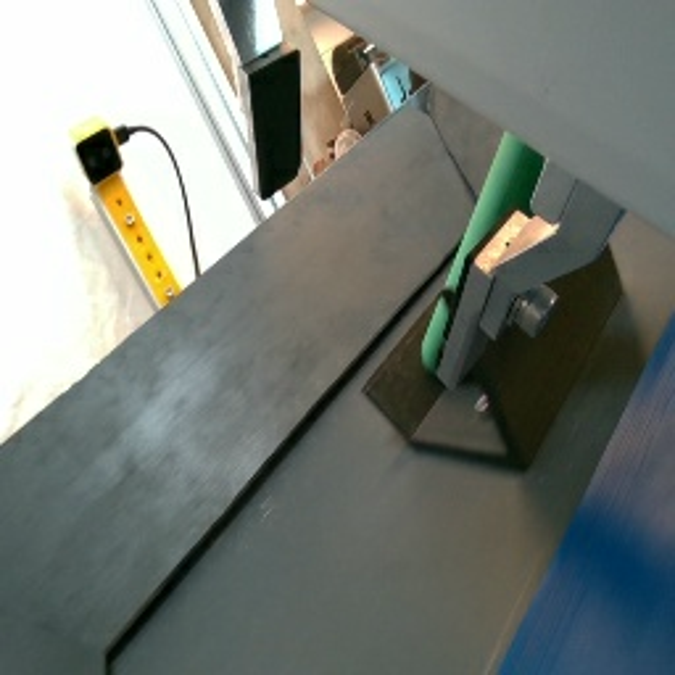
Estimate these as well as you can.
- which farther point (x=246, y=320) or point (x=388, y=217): point (x=388, y=217)
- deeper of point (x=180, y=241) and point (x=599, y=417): point (x=180, y=241)
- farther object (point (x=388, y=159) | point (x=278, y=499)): point (x=388, y=159)
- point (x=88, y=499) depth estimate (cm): 35.5
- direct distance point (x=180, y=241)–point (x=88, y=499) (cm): 30.1
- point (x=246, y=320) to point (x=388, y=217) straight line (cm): 20.4
